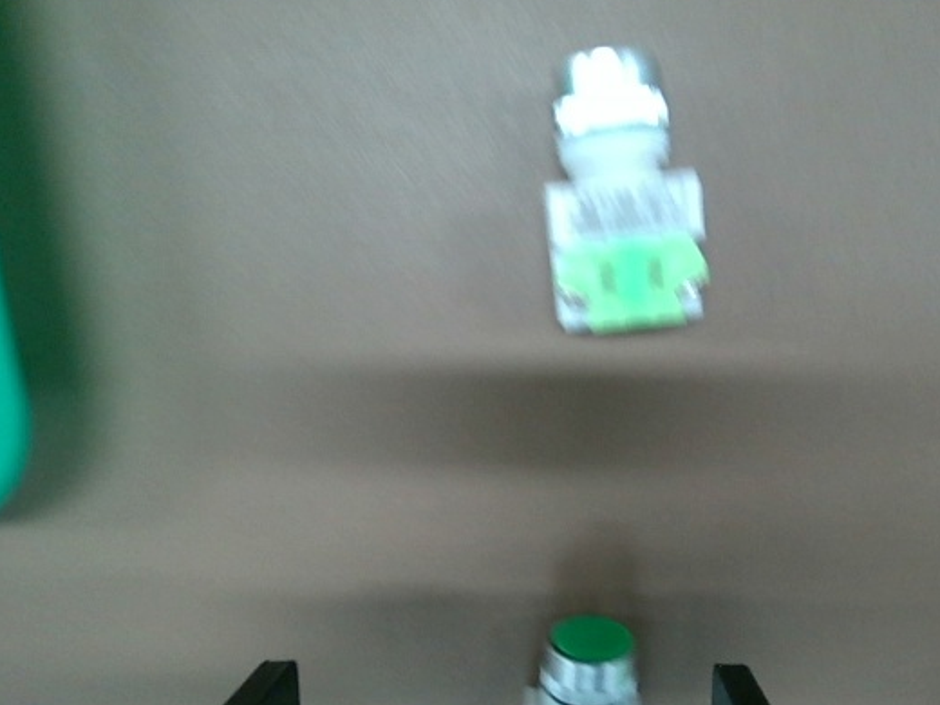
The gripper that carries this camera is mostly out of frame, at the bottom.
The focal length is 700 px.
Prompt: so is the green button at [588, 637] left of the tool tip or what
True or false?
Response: false

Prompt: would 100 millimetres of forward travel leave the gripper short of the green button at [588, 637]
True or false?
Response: false

